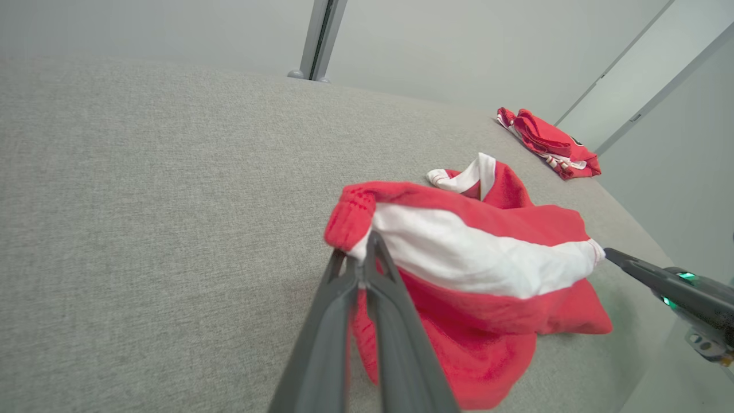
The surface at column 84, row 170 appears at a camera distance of 17 cm.
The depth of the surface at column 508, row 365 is 16 cm.
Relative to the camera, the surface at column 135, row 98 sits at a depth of 23 cm.
